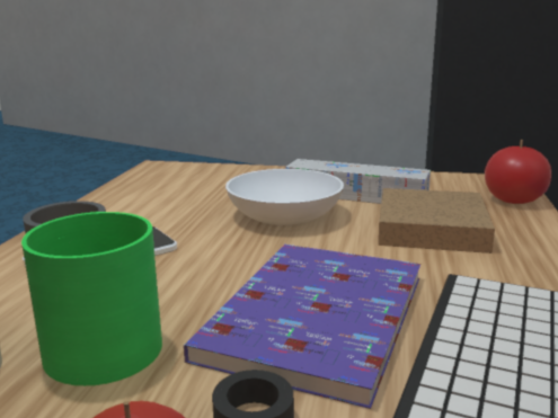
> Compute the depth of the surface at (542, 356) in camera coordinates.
Approximately 386 millimetres.
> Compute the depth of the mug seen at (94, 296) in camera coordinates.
Approximately 365 millimetres.
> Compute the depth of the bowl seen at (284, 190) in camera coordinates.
Approximately 749 millimetres.
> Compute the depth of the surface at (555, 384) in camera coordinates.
Approximately 358 millimetres.
